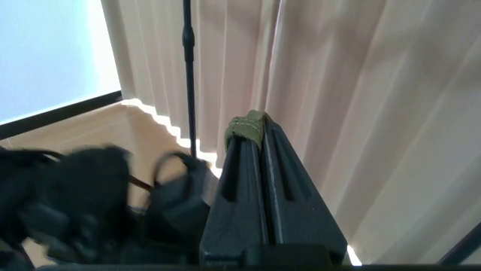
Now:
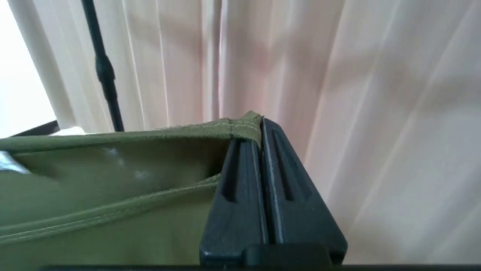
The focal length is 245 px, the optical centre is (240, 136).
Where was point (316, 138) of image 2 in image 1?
[353, 112]
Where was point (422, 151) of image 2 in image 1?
[451, 127]
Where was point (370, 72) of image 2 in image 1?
[408, 52]
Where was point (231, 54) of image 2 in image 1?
[285, 34]
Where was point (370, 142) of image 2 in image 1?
[403, 117]
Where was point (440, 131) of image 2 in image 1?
[470, 107]
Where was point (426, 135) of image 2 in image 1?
[456, 111]
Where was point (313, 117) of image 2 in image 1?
[352, 92]
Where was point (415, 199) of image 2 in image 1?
[442, 173]
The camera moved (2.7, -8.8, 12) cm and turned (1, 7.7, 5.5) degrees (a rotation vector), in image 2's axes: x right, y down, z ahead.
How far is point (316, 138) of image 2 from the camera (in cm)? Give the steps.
Match in image 1: (353, 112)
Lens distortion: small
Corrected for the turn = (353, 112) rotated by (-1, -7.7, -5.5) degrees = (313, 109)
Disparity in y = 109 - 138 = -29 px
Pixels from centre = 109 - 136 = -27 px
Depth = (focal length * move down - pixels from centre * move ahead) / disparity = (245 * (-8.8) - (-27) * 12) / (-29) = (-2156 - (-324)) / (-29) = -1832 / (-29) = 63.2 cm
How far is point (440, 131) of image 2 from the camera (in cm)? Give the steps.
Match in image 1: (470, 107)
Lens distortion: small
Corrected for the turn = (470, 107) rotated by (-1, -7.7, -5.5) degrees = (411, 96)
Disparity in y = 96 - 131 = -35 px
Pixels from centre = 96 - 136 = -40 px
Depth = (focal length * move down - pixels from centre * move ahead) / disparity = (245 * (-8.8) - (-40) * 12) / (-35) = (-2156 - (-480)) / (-35) = -1676 / (-35) = 47.9 cm
